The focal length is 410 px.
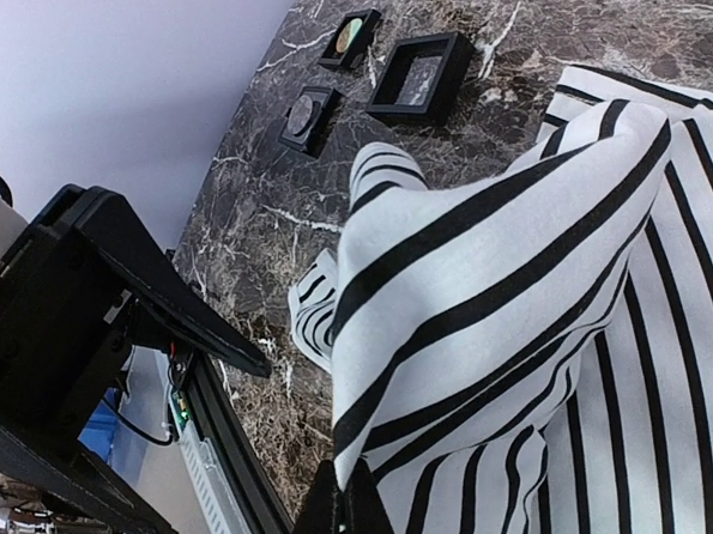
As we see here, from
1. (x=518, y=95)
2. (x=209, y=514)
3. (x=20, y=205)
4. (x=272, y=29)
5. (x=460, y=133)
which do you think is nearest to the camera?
(x=518, y=95)

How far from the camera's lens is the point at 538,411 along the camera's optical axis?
0.14m

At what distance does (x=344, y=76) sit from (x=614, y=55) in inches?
10.44

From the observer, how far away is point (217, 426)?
383mm

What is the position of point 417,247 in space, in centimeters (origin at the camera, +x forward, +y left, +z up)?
(8.5, -1.3, 0.4)

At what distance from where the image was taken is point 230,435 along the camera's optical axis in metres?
0.36

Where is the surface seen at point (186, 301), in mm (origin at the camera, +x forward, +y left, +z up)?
(116, 51, -10)

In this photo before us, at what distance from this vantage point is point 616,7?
17.4cm

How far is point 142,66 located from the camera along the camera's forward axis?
530mm

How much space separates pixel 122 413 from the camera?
0.70m

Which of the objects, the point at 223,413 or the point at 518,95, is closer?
the point at 518,95

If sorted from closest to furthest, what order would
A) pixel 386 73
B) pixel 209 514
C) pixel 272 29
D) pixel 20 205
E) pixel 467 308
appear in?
pixel 467 308
pixel 386 73
pixel 209 514
pixel 20 205
pixel 272 29

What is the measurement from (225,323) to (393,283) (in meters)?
0.06

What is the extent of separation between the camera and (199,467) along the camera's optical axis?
0.39 metres

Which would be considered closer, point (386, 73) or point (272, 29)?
point (386, 73)

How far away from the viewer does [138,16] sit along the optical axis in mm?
496

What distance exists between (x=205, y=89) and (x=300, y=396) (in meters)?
0.53

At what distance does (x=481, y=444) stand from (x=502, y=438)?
0.01 meters

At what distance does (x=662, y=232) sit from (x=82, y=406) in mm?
251

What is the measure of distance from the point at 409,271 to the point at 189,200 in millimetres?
656

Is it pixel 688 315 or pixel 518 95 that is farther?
pixel 518 95

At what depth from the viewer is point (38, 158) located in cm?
49.1

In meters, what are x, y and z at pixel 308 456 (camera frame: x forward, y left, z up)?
(0.273, 0.034, -0.137)
